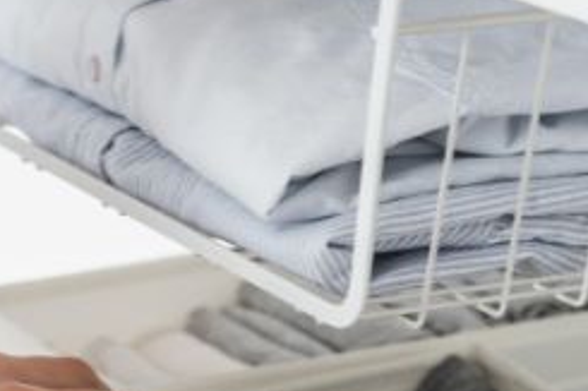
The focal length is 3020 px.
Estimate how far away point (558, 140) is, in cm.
118.4
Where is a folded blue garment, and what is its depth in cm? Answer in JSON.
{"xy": [416, 195], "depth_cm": 116.3}
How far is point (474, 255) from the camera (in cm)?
117.3
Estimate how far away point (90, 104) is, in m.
1.310
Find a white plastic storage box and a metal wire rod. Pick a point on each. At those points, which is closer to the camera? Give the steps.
White plastic storage box: at (188, 281), depth ≈ 158.9 cm
Metal wire rod: at (526, 164), depth ≈ 115.7 cm
Depths: 115.7 < 158.9
Closer to the camera: metal wire rod
